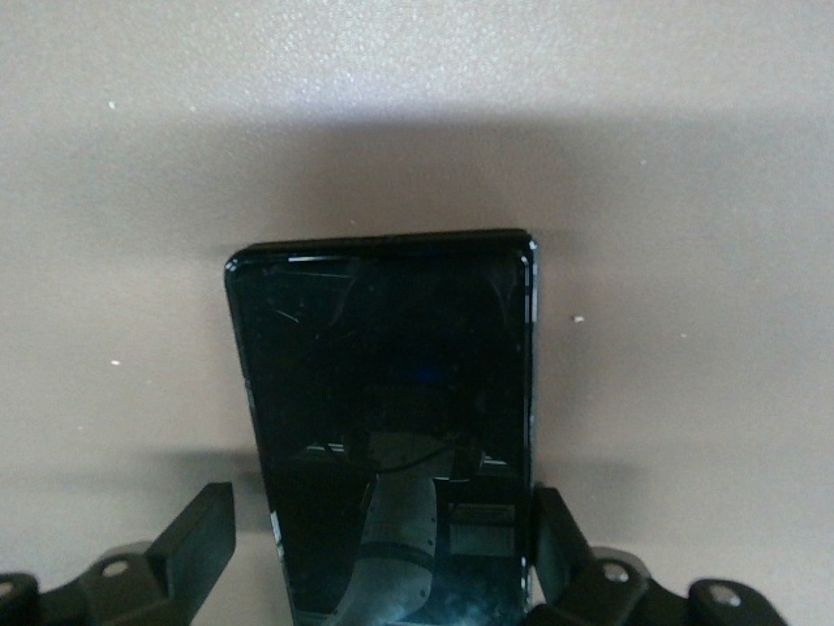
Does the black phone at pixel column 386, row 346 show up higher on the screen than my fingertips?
yes
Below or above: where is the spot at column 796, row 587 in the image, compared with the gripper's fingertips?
below
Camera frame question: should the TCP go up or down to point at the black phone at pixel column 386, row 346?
up
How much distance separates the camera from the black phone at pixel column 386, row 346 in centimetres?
11.6 centimetres
